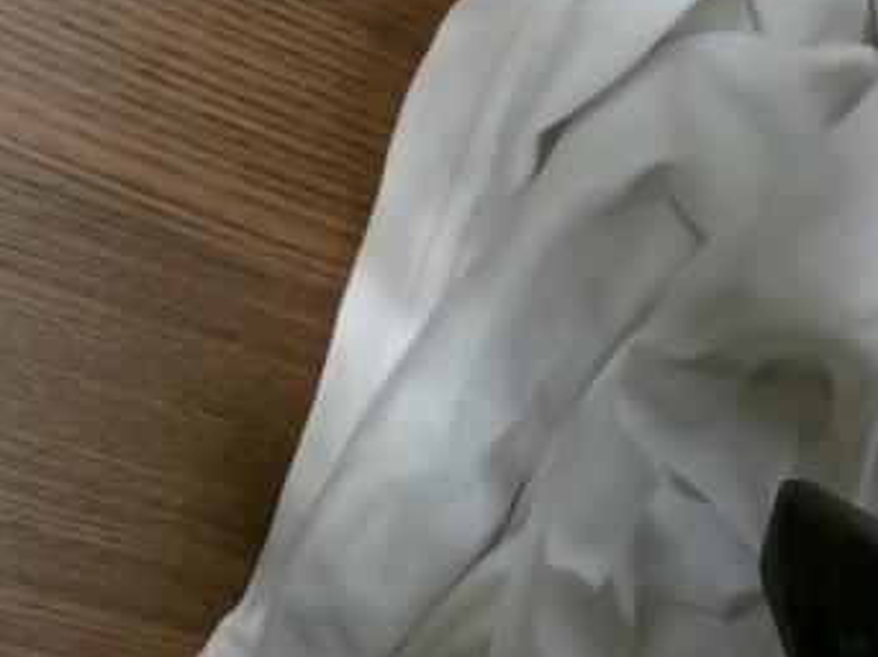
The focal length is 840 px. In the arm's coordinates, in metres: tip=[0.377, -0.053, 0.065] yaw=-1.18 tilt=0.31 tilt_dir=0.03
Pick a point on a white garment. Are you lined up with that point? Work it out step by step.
White garment: at (774, 247)
Going straight down, the gripper lands at: (323, 338)
Error right in the picture ≈ 0.087 m
Error up in the picture ≈ 0.019 m
Picture right, in the arm's axes = (cos(yaw), sin(yaw)) = (cos(-1.18), sin(-1.18)) = (0.381, -0.925)
Picture up, in the arm's axes = (-sin(yaw), cos(yaw)) = (0.925, 0.381)
Move = error right × picture right + error up × picture up = 0.087 × (0.381, -0.925) + 0.019 × (0.925, 0.381) = (0.051, -0.073) m
Target = tip + move = (0.377, -0.053) + (0.051, -0.073) = (0.428, -0.126) m
Length of the move = √(0.051² + (-0.073)²) = 0.089 m
Lined up (within 0.02 m)? 0.089 ≥ 0.02, so no
